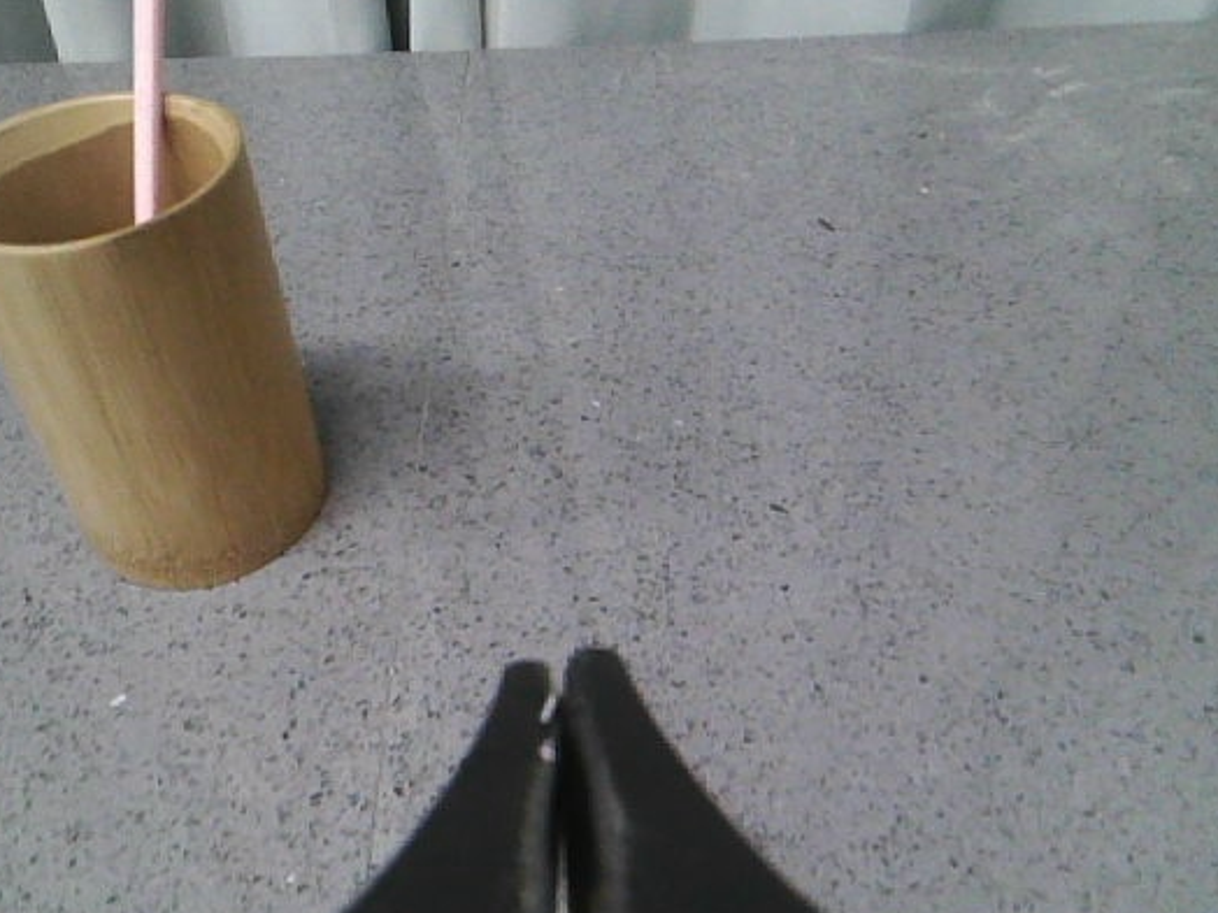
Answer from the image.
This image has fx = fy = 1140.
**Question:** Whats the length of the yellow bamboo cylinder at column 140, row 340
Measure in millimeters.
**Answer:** 147 mm

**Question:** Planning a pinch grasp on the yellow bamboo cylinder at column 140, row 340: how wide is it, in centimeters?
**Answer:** 7.6 cm

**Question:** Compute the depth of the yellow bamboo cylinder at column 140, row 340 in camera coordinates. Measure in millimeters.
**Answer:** 291 mm

